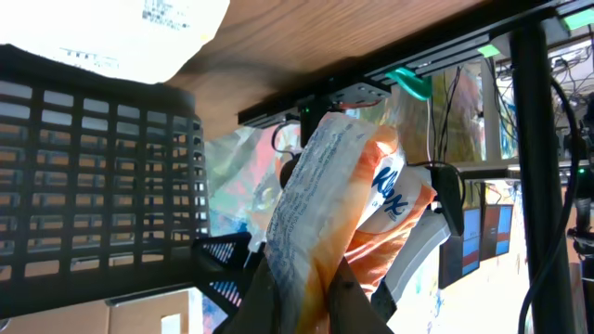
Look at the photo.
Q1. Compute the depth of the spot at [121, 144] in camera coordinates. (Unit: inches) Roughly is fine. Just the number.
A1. 14

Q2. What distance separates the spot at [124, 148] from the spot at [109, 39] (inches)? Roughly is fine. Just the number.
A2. 8

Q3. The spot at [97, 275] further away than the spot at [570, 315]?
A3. Yes.

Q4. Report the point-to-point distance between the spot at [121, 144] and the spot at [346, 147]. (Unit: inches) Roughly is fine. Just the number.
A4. 14

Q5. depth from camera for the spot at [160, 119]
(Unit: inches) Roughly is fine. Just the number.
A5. 16

